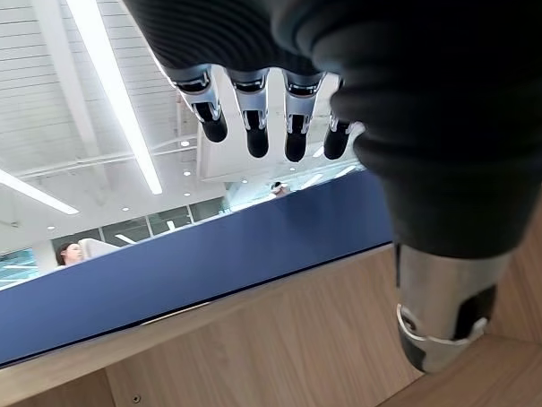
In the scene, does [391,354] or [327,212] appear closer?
[327,212]

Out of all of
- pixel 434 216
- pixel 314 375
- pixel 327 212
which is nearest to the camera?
pixel 434 216

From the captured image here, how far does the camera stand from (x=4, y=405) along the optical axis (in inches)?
5.74

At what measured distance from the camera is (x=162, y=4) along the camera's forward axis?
6.8 centimetres

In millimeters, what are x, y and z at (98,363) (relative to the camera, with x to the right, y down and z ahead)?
(-99, 92, 159)

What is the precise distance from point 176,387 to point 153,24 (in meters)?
0.406

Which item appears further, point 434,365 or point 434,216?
point 434,365

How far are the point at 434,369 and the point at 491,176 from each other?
2.64 inches

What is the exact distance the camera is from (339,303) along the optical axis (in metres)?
0.423

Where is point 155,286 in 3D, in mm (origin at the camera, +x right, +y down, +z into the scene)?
(-57, 41, 138)

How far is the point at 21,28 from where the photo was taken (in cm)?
180.9

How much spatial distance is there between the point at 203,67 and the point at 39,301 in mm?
138

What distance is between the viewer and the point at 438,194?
0.056 meters

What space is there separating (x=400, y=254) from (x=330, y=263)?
6.2cm

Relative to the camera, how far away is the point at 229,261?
13.6 cm

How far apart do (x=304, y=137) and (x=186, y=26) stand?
106 millimetres

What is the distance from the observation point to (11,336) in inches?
5.39

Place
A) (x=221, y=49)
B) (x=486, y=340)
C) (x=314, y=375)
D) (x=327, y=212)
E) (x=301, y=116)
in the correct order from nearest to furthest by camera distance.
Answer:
1. (x=221, y=49)
2. (x=327, y=212)
3. (x=301, y=116)
4. (x=314, y=375)
5. (x=486, y=340)

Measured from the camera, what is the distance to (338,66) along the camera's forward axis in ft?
0.187

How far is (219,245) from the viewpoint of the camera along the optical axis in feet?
0.449

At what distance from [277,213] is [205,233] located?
0.121 feet

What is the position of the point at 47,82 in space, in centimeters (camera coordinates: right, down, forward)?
(-166.1, -90.1, 218.2)

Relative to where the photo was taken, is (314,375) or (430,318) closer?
(430,318)
